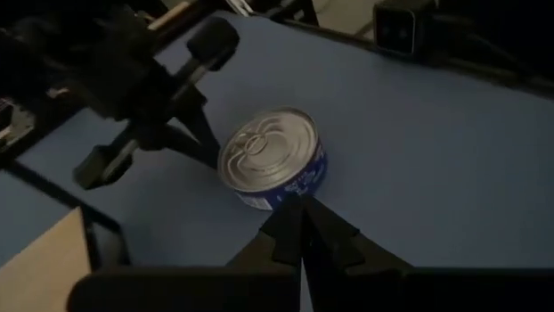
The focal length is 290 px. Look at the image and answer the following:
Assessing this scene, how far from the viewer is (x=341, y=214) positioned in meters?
0.21

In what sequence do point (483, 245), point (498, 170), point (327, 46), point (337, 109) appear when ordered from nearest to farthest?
point (483, 245)
point (498, 170)
point (337, 109)
point (327, 46)

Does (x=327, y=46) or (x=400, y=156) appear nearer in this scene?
(x=400, y=156)

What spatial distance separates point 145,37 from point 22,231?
30.7 cm

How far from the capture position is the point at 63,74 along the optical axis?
0.19 m

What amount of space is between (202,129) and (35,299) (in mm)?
179

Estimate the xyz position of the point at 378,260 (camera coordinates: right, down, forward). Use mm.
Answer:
(21, 22, 60)

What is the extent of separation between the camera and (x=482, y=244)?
168 millimetres

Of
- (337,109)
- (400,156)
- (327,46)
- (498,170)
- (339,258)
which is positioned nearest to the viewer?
(339,258)

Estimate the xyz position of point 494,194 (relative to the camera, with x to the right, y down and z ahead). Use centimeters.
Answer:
(14.0, 2.5, 18.3)

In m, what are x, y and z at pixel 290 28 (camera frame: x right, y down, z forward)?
(0.020, -0.182, 0.412)

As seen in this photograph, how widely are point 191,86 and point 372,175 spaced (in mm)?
170

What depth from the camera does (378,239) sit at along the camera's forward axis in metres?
0.19

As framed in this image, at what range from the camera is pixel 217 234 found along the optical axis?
243 mm

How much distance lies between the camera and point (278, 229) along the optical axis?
0.07 meters

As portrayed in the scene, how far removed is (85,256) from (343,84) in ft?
0.90

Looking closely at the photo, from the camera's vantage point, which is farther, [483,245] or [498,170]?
[498,170]

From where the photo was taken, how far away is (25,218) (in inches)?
14.33

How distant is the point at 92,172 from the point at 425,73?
30.8 cm

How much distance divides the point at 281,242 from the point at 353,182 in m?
0.17

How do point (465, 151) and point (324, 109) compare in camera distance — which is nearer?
point (465, 151)

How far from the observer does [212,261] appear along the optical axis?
228 mm

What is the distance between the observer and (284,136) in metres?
0.23
